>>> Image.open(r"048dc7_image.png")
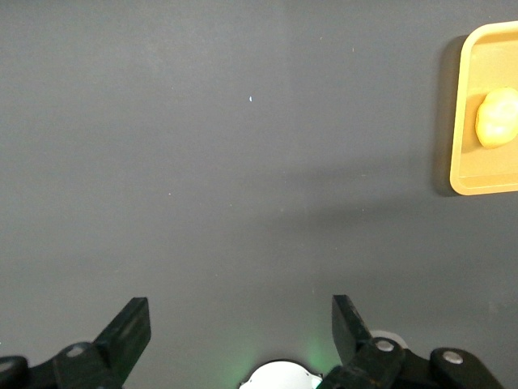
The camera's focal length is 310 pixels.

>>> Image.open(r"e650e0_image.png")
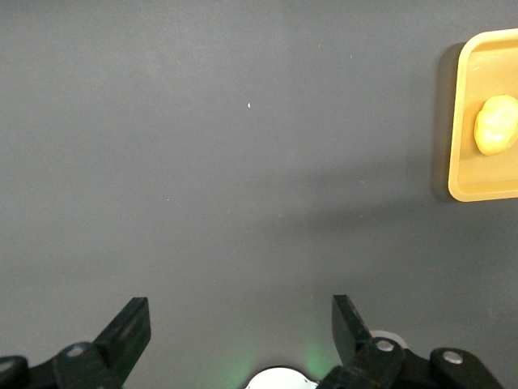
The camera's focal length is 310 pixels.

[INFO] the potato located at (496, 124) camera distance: 48 cm
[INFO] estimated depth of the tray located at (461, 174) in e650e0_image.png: 54 cm
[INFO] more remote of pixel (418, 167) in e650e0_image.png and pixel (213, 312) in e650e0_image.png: pixel (213, 312) in e650e0_image.png
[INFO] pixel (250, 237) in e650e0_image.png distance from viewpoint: 59 cm
